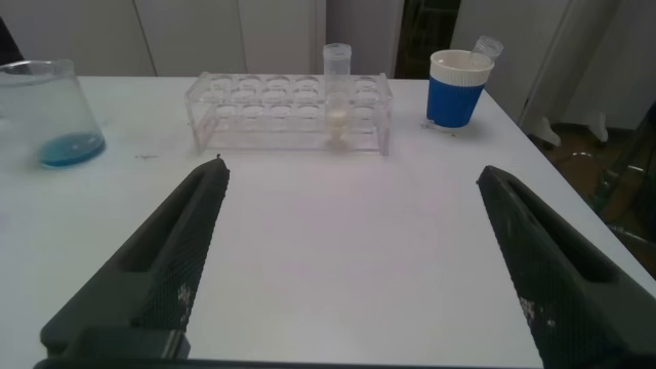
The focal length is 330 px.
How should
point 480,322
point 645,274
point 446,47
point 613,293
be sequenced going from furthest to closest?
point 446,47
point 645,274
point 480,322
point 613,293

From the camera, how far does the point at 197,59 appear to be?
1362mm

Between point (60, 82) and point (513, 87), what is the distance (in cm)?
165.6

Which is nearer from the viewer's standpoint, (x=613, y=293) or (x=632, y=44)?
(x=613, y=293)

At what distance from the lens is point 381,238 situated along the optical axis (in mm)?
309

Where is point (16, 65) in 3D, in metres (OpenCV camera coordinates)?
(-0.344, -0.138, 0.367)

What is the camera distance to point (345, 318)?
9.83 inches

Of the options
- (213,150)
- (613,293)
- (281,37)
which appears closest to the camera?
(613,293)

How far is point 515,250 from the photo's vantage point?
0.320 feet

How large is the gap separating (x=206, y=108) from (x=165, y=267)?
35.8 centimetres

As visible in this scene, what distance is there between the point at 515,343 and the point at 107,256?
33.8 centimetres

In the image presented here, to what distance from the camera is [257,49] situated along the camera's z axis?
4.135 ft

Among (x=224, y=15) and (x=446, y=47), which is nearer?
(x=224, y=15)

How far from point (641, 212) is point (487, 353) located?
1.497 meters

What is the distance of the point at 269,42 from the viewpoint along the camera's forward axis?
1.192m

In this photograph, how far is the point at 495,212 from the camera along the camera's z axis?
110mm

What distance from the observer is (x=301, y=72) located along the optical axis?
114.2 cm

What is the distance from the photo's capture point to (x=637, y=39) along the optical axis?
1.527 m

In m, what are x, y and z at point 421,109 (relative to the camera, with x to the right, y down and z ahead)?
(0.148, -0.122, 0.511)

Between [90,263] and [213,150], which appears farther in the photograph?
[213,150]

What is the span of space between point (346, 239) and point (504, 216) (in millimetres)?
211

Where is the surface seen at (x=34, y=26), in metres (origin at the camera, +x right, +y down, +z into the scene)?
(-0.989, -0.552, 1.119)

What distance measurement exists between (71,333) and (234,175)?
32.4 cm
